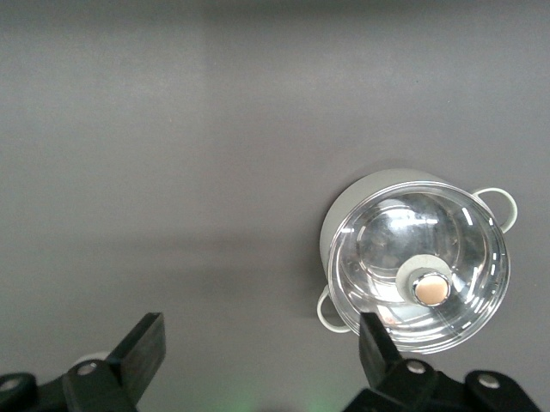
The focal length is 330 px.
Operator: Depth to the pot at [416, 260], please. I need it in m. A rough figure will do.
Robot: 0.41
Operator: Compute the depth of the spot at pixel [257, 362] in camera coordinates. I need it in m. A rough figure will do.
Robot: 0.64
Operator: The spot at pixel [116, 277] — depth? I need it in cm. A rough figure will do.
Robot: 62
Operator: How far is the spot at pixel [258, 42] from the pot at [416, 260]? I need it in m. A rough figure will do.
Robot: 0.40
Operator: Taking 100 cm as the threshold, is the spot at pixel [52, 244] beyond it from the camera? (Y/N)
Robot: N
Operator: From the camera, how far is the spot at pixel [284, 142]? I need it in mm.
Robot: 550
